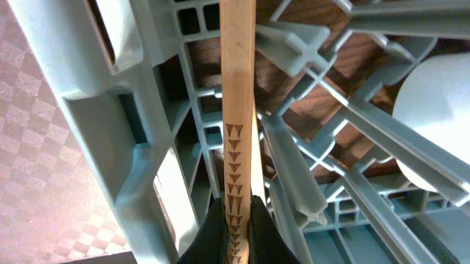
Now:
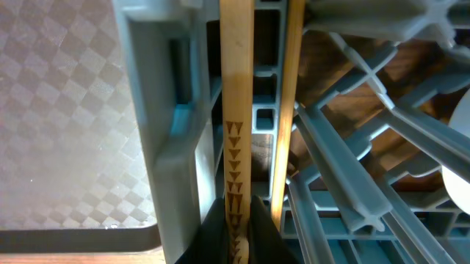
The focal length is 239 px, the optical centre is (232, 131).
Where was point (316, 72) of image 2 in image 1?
[275, 80]
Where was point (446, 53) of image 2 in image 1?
[384, 48]
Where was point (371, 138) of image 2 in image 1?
[334, 134]
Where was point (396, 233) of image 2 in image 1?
[368, 217]
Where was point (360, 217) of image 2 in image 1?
[304, 213]
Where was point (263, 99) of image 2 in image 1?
hidden
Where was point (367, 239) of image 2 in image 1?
[353, 225]
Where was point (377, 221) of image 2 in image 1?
[318, 217]
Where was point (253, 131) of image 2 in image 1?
hidden
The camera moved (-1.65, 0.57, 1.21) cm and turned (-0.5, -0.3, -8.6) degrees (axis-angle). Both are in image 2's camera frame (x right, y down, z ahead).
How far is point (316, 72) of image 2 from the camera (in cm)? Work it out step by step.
Same point in image 1: (275, 80)
Lens distortion: small
Without the rotation = (275, 80) rotated by (0.5, 0.3, 8.6) degrees = (284, 85)
Shift in x = 284 - 316 = -32 px
Pixels from centre = 284 - 232 = 52 px
Depth = (focal length * move right - pixels from centre * move ahead) / shift = (239 * (-1.65) - 52 * 1.21) / (-32) = (-394.35 - 62.92) / (-32) = -457.27 / (-32) = 14.3 cm
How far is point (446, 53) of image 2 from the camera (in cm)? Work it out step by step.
Same point in image 1: (384, 48)
Lens distortion: small
Without the rotation = (384, 48) rotated by (0.5, 0.3, 8.6) degrees = (397, 69)
Shift in x = 397 - 446 = -49 px
Pixels from centre = 397 - 232 = 165 px
Depth = (focal length * move right - pixels from centre * move ahead) / shift = (239 * (-1.65) - 165 * 1.21) / (-49) = (-394.35 - 199.65) / (-49) = -594 / (-49) = 12.1 cm
